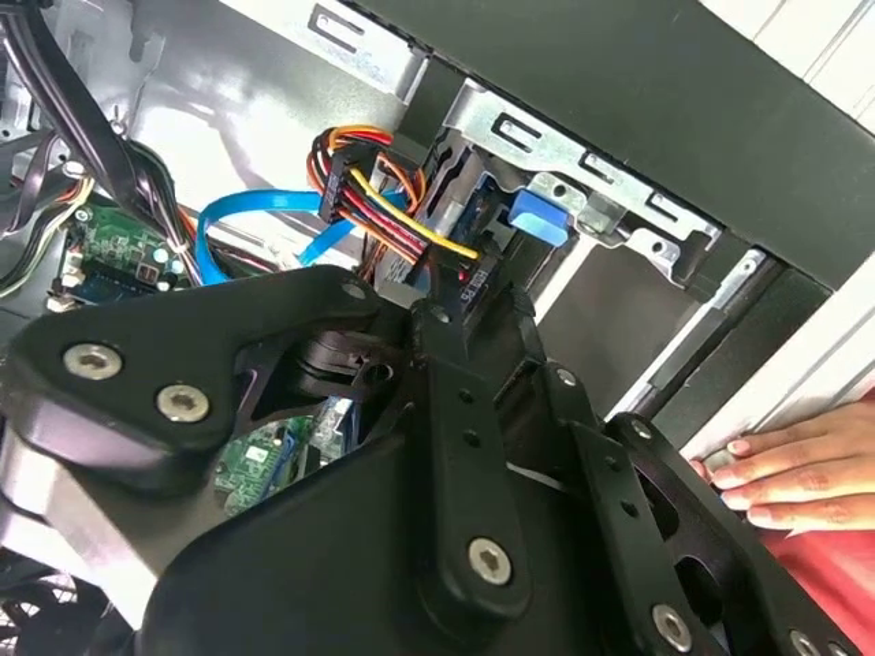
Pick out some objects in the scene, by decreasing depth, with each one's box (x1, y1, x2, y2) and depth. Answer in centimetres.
- green circuit board: [213, 418, 312, 515], 38.6 cm
- black cooling fan: [0, 551, 108, 656], 31.9 cm
- green circuit board: [81, 204, 185, 286], 29.4 cm
- black cable bundle: [5, 131, 57, 235], 20.9 cm
- black cable bundle: [0, 0, 200, 284], 18.9 cm
- multicolored power cable: [308, 126, 479, 264], 15.8 cm
- metal drive bracket: [444, 79, 721, 284], 15.6 cm
- blue plastic latch: [509, 190, 567, 247], 14.7 cm
- metal drive bracket: [221, 0, 428, 104], 11.8 cm

